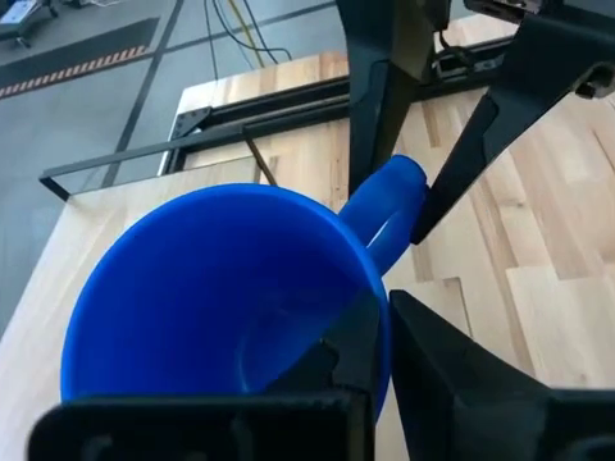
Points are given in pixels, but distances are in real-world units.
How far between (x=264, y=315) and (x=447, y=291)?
0.920 ft

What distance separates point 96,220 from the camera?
385mm

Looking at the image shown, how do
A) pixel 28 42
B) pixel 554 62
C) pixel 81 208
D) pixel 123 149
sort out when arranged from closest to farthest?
pixel 554 62 < pixel 81 208 < pixel 123 149 < pixel 28 42

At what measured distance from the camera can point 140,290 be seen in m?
0.13

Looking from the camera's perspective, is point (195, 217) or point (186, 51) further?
point (186, 51)

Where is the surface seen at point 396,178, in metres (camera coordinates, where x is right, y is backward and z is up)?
(0.027, -0.122, 0.015)

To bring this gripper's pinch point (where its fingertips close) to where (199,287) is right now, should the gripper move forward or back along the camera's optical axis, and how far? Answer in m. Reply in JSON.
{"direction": "forward", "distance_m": 0.037}

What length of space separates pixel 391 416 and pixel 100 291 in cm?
29.8

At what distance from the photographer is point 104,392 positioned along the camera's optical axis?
115 millimetres

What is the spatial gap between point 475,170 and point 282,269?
0.244ft

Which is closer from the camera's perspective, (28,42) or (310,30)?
(310,30)

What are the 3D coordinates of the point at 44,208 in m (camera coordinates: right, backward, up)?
(-1.271, -2.115, 0.108)

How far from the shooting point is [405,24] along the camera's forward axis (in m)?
0.12

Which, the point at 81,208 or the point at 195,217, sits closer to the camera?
the point at 195,217

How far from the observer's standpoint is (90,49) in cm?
299.9

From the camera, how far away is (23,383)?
30.1 cm

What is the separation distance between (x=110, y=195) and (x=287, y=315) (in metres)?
0.30

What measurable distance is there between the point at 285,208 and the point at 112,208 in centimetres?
31.9

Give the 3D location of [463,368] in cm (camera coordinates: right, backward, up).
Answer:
(2.4, -6.2, -2.1)

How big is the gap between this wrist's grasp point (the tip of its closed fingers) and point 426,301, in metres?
0.31

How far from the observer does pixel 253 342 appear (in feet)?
0.53

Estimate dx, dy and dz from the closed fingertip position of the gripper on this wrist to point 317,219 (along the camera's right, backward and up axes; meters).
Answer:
(-0.017, -0.005, 0.023)

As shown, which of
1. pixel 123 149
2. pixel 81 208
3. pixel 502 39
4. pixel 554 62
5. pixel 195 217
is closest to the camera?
pixel 554 62

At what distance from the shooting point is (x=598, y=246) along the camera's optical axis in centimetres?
36.8

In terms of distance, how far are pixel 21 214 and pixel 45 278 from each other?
7.040 feet

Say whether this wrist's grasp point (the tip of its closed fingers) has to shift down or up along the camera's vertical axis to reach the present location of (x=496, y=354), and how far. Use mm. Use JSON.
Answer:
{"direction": "down", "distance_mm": 88}

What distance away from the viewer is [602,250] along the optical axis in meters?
0.37
